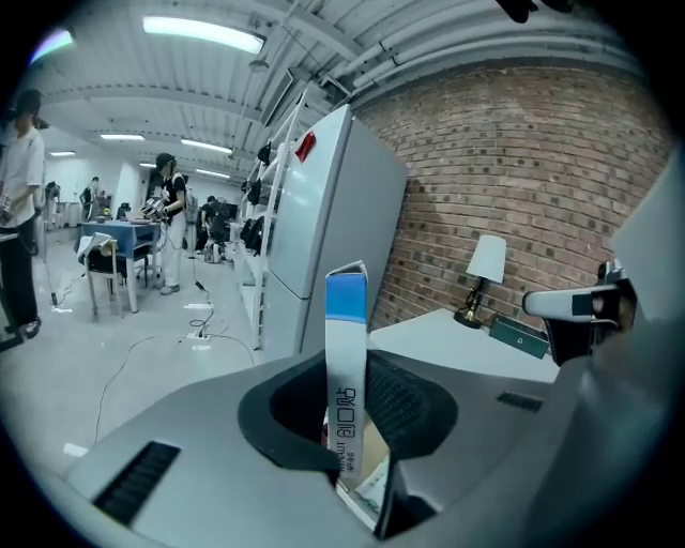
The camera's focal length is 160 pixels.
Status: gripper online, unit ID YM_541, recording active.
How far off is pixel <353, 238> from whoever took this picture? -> 82.6 centimetres
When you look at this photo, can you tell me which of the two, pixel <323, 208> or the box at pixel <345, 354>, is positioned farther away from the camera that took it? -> pixel <323, 208>
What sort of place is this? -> A bright indoor workspace or lab
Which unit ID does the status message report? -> The reported unit ID is YM_541.
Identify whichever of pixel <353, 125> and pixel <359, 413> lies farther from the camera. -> pixel <353, 125>
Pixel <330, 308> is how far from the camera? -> 9.0 centimetres
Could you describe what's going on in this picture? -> A gripper with dark, textured pads is holding a slim white and blue box with Chinese writing on it, seen through a round fisheye view. A tall pale refrigerator and a brick wall with a lamp in front of it are nearby. On the left, several people are standing around a bright room with tables and cables on the floor.
